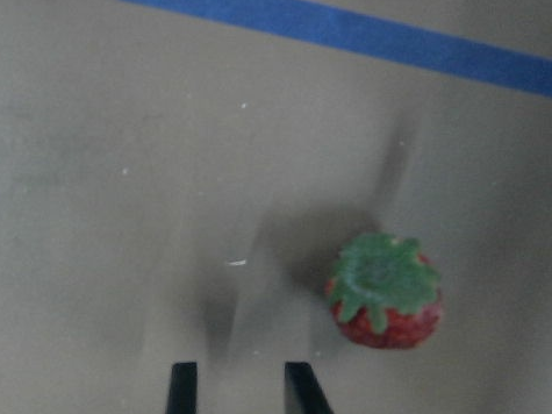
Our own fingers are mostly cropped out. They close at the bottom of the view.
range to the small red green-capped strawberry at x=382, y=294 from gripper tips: 0.051m
